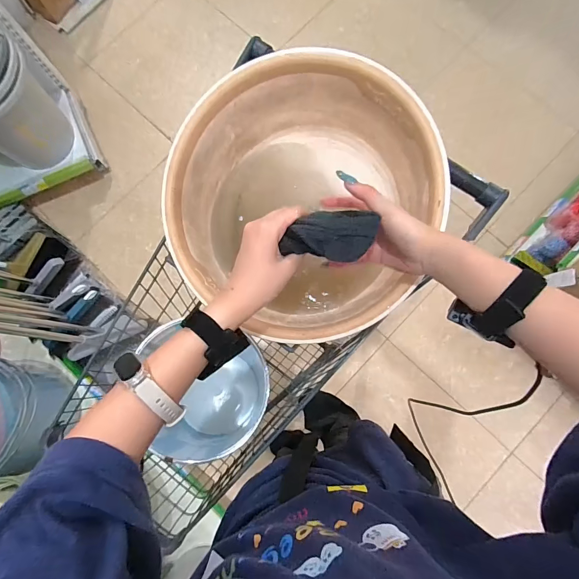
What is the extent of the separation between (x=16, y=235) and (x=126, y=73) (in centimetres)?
88.8

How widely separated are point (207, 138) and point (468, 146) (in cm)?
132.0

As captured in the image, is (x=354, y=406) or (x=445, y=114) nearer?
(x=354, y=406)

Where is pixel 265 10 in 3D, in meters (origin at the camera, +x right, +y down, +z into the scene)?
(-0.108, -1.228, 1.574)

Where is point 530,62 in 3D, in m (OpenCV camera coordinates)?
(0.938, -0.877, 1.389)

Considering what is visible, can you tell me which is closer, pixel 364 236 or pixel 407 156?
pixel 364 236

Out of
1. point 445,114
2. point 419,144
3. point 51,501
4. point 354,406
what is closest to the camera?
point 51,501

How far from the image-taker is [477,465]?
3.968ft

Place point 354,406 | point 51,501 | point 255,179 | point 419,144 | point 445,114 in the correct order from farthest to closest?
point 445,114 > point 354,406 > point 255,179 > point 419,144 > point 51,501

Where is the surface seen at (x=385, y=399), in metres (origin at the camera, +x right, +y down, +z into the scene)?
(0.373, 0.433, 1.303)

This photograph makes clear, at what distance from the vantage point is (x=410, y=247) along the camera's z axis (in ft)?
1.128

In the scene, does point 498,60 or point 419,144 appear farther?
point 498,60

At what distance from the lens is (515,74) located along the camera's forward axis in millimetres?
1364

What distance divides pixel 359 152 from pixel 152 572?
0.558 m

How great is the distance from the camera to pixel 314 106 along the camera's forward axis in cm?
50.2

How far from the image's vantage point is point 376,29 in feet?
4.999

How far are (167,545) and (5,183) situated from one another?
177.7 centimetres

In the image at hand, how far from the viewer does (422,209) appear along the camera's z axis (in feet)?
1.436

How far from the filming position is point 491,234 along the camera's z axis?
1.363m

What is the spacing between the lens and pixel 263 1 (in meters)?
1.575

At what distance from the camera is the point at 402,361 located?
1315mm

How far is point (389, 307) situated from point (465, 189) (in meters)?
0.237

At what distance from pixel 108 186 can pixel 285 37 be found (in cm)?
104.0
